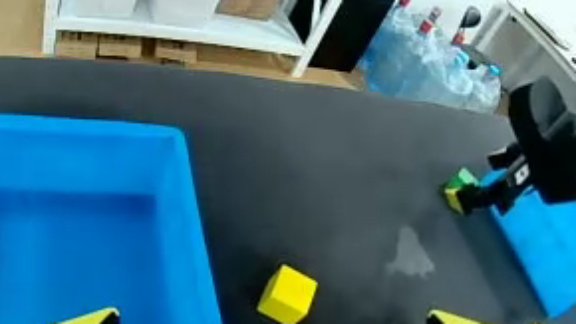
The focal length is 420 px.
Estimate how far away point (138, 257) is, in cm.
29.0
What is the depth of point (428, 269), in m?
0.402
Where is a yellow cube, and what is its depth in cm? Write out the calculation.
Pixel: (288, 293)
Edge pixels: (276, 320), (300, 272)
Size in pixels = sqrt((300 - 276)^2 + (320 - 272)^2) = 54 px
True size: about 4.0 cm
Distance = focal length * true size / size in pixels = 420 * 4.0 / 54 = 31.1 cm
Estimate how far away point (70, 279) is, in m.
0.257
